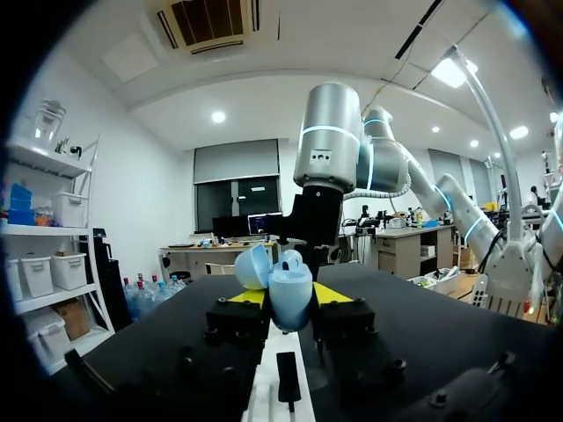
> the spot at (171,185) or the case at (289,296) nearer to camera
case at (289,296)
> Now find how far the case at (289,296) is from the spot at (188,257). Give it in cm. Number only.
327.3
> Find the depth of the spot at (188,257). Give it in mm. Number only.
2790
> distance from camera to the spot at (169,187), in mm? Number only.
2594
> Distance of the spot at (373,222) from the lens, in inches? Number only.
77.0
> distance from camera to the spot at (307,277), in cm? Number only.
11.1
